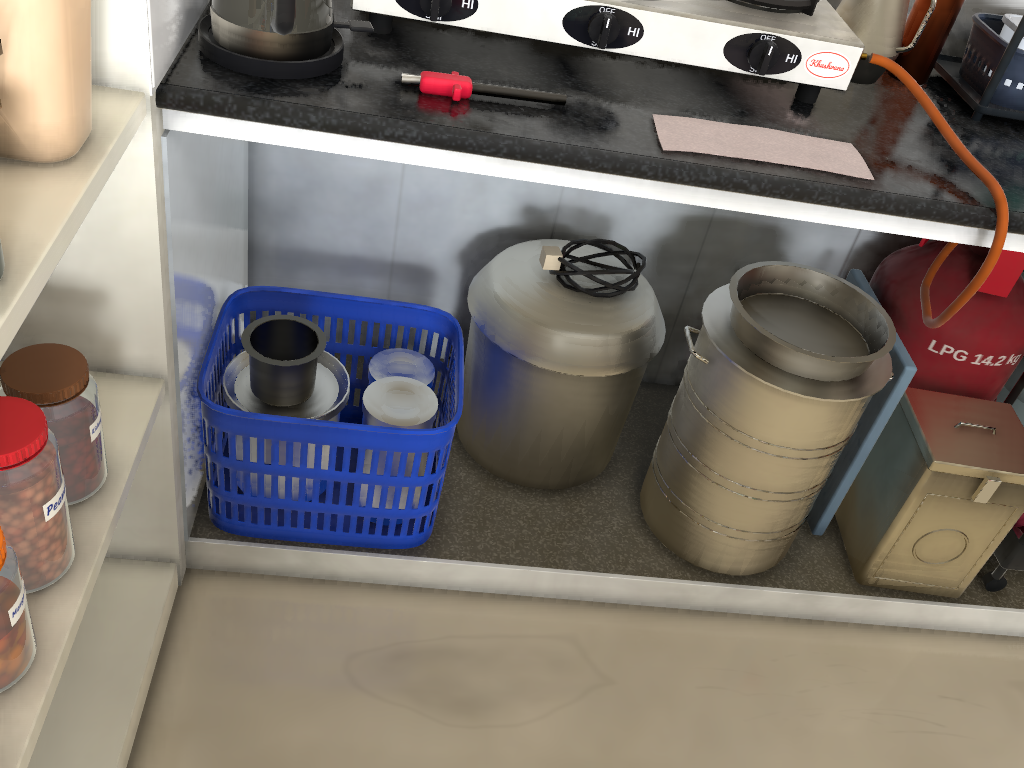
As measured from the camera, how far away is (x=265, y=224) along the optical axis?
6.021ft

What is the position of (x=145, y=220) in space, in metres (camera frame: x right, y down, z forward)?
(-0.439, -0.196, 1.152)

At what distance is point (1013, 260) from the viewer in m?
1.631

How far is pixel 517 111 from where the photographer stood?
1.193 m

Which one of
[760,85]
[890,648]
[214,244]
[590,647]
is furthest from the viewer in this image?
[890,648]

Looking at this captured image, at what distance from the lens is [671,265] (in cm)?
192.9

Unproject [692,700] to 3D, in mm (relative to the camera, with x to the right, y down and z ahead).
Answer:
(299, 525, 1596)

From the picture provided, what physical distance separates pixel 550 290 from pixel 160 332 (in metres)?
0.648

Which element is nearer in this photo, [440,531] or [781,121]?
[781,121]

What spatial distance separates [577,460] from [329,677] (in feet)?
1.903

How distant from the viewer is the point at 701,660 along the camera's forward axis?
166.1 cm

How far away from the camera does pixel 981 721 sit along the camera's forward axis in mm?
1668

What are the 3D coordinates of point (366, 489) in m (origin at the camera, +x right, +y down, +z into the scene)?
(-0.246, 0.179, 1.628)

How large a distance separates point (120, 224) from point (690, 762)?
3.744ft

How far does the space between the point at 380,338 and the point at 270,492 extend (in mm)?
337

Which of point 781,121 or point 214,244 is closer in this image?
point 781,121

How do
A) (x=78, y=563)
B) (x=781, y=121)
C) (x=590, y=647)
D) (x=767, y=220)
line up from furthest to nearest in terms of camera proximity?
1. (x=767, y=220)
2. (x=590, y=647)
3. (x=781, y=121)
4. (x=78, y=563)

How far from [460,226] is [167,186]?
2.500 ft

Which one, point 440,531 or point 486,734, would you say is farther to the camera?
point 440,531

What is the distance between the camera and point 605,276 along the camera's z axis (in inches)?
66.71

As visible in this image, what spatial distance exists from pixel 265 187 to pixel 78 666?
885 mm

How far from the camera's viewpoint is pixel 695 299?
1985 mm

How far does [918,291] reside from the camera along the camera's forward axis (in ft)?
5.639
